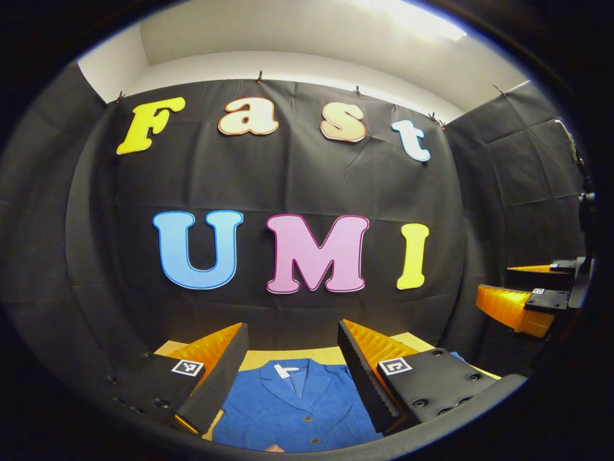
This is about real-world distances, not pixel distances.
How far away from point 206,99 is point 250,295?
917 millimetres

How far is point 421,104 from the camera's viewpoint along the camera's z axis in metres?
0.849

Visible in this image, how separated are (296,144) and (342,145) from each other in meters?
0.185

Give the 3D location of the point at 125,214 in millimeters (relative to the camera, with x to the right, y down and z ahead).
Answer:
(-687, -76, 548)

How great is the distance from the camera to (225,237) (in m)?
0.637

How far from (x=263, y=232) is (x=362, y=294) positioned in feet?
1.463

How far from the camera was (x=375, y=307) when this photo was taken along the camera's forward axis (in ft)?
2.350

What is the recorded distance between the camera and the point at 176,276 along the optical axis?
596mm

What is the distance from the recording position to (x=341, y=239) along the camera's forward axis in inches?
27.92

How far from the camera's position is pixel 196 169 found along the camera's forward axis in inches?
24.13

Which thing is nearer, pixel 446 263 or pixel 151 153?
pixel 151 153

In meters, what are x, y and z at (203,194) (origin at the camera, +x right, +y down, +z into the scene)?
(-0.348, -0.140, 0.622)

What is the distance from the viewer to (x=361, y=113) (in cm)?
75.1

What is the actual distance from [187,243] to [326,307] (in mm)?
565

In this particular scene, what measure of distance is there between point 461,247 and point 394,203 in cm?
49.9

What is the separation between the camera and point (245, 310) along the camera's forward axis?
0.661 meters

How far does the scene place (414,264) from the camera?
75.3 centimetres

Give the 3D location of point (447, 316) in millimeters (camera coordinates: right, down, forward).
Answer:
(745, 494, 792)

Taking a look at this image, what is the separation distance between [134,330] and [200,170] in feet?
2.632
